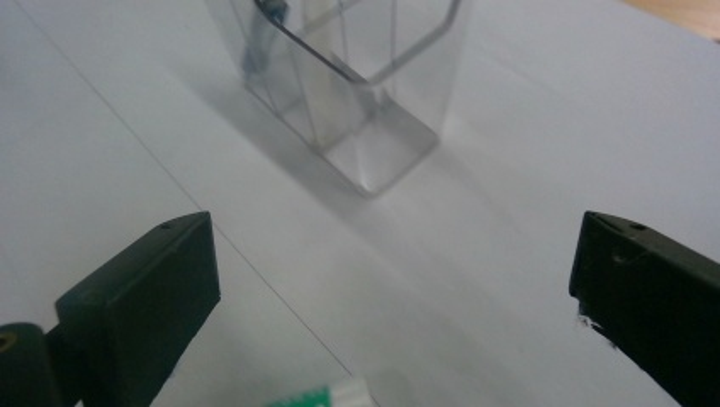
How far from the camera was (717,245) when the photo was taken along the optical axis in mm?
179

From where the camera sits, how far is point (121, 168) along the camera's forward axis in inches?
8.69

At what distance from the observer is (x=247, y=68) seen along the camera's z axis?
0.215 metres

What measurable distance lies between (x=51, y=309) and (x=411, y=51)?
0.211m

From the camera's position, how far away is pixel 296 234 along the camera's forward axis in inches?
7.67

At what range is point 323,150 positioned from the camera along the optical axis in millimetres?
207

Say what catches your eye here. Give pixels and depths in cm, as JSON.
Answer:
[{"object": "pen", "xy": [258, 43], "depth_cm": 16.7}, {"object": "holder", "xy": [365, 83], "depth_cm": 12.3}]

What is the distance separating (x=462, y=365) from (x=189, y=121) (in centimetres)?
21.0

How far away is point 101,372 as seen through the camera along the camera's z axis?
0.059 meters

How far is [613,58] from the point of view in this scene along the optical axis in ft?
0.770

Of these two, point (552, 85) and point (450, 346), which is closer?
point (450, 346)

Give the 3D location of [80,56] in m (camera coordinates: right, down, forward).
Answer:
(-0.204, -0.107, 0.268)

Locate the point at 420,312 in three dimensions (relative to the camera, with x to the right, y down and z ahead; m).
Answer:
(0.029, 0.052, 0.173)

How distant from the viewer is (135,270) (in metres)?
0.065

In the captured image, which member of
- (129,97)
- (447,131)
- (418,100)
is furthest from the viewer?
(129,97)

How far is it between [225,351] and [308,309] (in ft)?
0.139

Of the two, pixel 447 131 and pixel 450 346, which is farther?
pixel 447 131

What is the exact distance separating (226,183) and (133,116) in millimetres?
89
